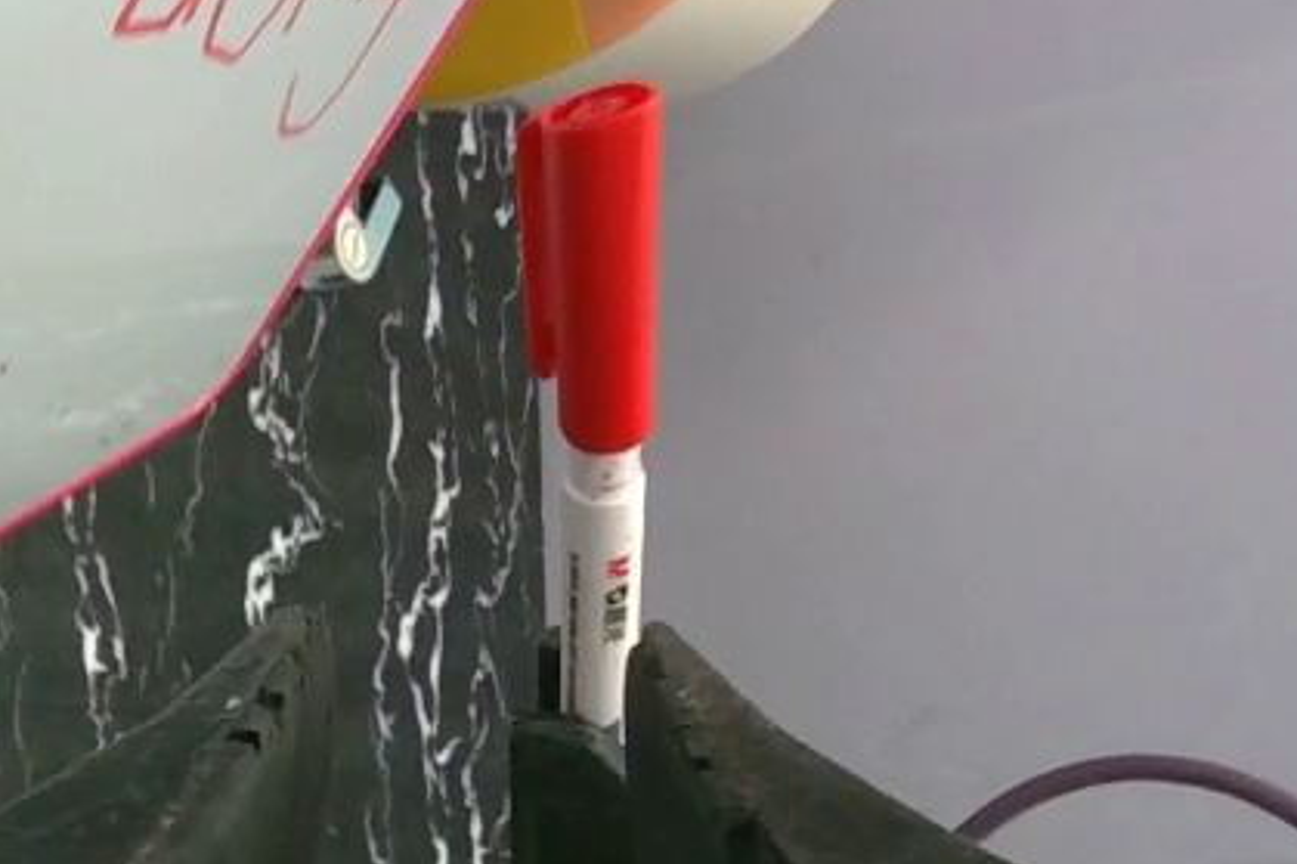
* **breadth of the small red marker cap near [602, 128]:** 1.1 centimetres
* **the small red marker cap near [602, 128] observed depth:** 12.9 centimetres
